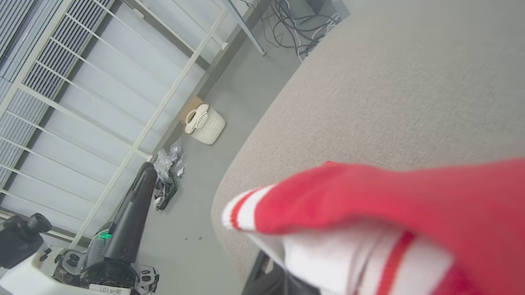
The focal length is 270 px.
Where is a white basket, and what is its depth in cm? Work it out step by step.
Pixel: (205, 123)
Endpoints: (194, 138), (213, 109)
Apparent size = sqrt((213 - 194)^2 + (138 - 109)^2) = 35 px
Actual size: about 18.9 cm
Depth = focal length * actual size / apparent size = 270 * 18.9 / 35 = 145.8 cm
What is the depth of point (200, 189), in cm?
141.3
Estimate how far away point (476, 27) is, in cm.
30.6
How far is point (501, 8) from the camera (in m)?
0.301
